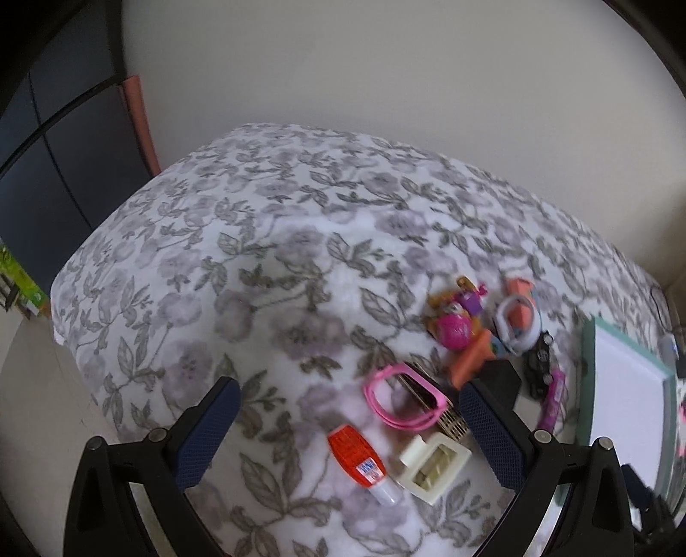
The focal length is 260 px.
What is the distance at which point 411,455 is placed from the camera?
0.16 metres

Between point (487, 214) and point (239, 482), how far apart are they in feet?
1.52

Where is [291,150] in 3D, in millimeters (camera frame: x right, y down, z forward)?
(-116, -311, 469)

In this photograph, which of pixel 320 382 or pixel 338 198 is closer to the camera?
pixel 320 382

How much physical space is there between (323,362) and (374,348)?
0.158 ft

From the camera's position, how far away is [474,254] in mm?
307

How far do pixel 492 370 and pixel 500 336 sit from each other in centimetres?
5.6

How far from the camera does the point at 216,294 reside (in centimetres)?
26.9

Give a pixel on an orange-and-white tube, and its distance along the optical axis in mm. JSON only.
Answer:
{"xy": [358, 465], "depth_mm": 164}

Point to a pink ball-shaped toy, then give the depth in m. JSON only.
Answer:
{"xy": [456, 329], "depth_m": 0.212}

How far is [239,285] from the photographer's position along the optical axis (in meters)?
0.28

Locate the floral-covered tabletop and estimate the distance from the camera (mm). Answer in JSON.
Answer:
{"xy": [258, 265], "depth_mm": 292}

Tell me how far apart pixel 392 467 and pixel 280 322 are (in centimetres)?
16.7

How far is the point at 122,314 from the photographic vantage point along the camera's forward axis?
25.1cm

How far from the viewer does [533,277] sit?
289mm

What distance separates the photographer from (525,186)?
423 millimetres

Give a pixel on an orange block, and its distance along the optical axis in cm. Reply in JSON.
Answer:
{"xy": [472, 364], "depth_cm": 20.7}

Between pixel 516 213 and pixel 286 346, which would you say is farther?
pixel 516 213

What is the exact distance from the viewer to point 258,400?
0.21m

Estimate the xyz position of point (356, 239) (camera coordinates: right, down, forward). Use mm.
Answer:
(10, -76, 316)

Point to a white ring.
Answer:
(517,325)

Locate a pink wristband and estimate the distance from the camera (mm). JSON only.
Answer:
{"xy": [401, 400], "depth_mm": 211}
